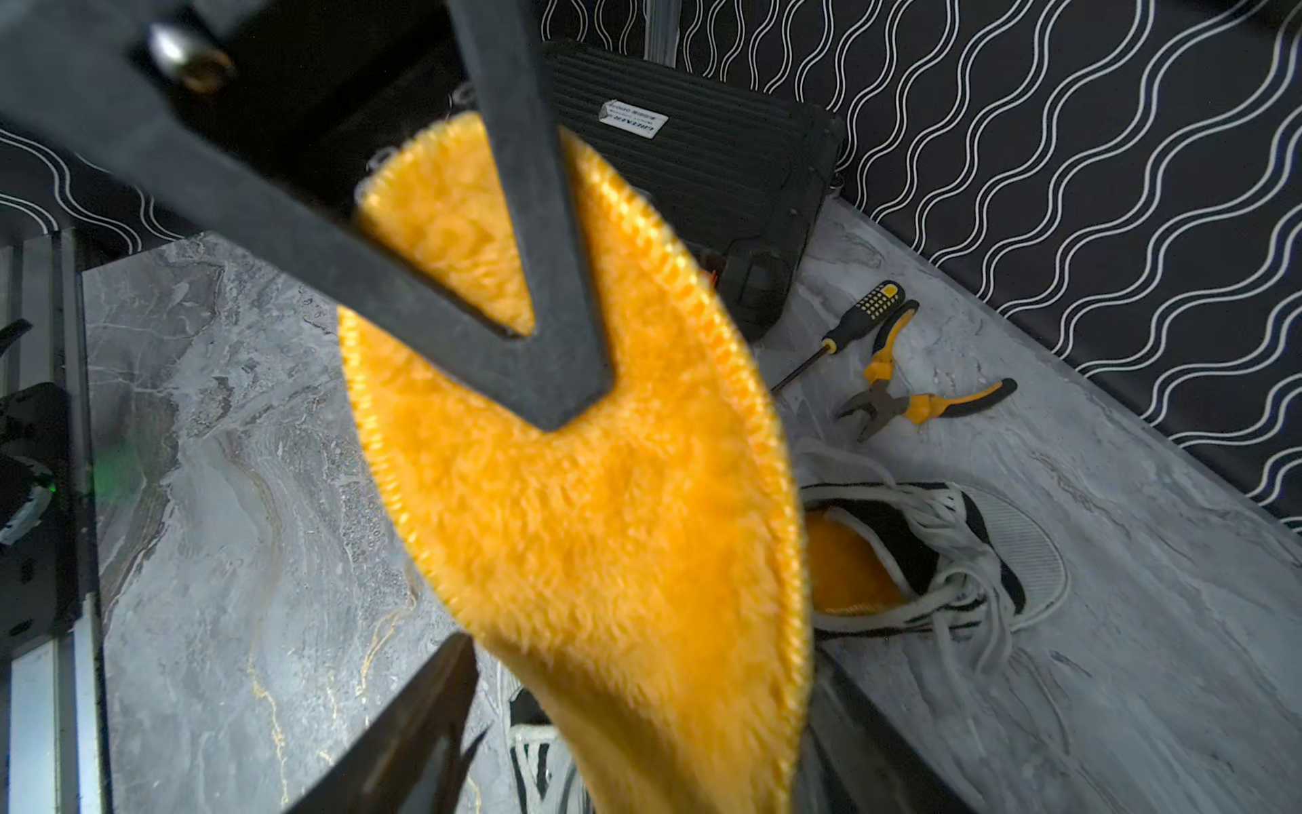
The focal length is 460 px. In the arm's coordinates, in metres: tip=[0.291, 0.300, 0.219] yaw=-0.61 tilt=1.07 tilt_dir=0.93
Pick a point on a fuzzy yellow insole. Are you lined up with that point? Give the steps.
Fuzzy yellow insole: pixel (607, 544)
Where the gripper would land if lowered vertically: (633, 658)
Error right in the image ≈ -0.006 m
Error up in the image ≈ 0.014 m
Image right, in the arm's axes = (cos(yaw), sin(yaw)) = (cos(-0.61), sin(-0.61)) = (0.820, -0.573)
Image up, in the arm's axes = (-sin(yaw), cos(yaw)) = (0.573, 0.820)
Move = error right × image right + error up × image up = -0.006 × (0.820, -0.573) + 0.014 × (0.573, 0.820) = (0.003, 0.015) m
Target = tip + move = (0.291, 0.300) + (0.003, 0.015) = (0.294, 0.315) m
Distance to move = √(0.003² + 0.015²) = 0.015 m
Lined up (within 0.02 m)? 0.015 < 0.02, so yes
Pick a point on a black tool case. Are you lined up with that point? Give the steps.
Black tool case: pixel (734, 165)
Where the gripper would land if lowered vertically: (633, 658)
Error right in the image ≈ 0.100 m
Error up in the image ≈ 0.398 m
Image right, in the arm's axes = (cos(yaw), sin(yaw)) = (cos(-0.61), sin(-0.61)) = (0.820, -0.573)
Image up, in the arm's axes = (-sin(yaw), cos(yaw)) = (0.573, 0.820)
Move = error right × image right + error up × image up = 0.100 × (0.820, -0.573) + 0.398 × (0.573, 0.820) = (0.310, 0.269) m
Target = tip + move = (0.291, 0.300) + (0.310, 0.269) = (0.601, 0.569) m
Distance to move = √(0.310² + 0.269²) = 0.410 m
Lined up (within 0.02 m)? 0.410 ≥ 0.02, so no
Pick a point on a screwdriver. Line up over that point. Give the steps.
Screwdriver: pixel (865, 315)
Where the gripper would land if lowered vertically: (633, 658)
Error right in the image ≈ 0.217 m
Error up in the image ≈ 0.276 m
Image right, in the arm's axes = (cos(yaw), sin(yaw)) = (cos(-0.61), sin(-0.61)) = (0.820, -0.573)
Image up, in the arm's axes = (-sin(yaw), cos(yaw)) = (0.573, 0.820)
Move = error right × image right + error up × image up = 0.217 × (0.820, -0.573) + 0.276 × (0.573, 0.820) = (0.336, 0.102) m
Target = tip + move = (0.291, 0.300) + (0.336, 0.102) = (0.627, 0.402) m
Distance to move = √(0.336² + 0.102²) = 0.351 m
Lined up before the move (within 0.02 m)? 0.351 ≥ 0.02, so no
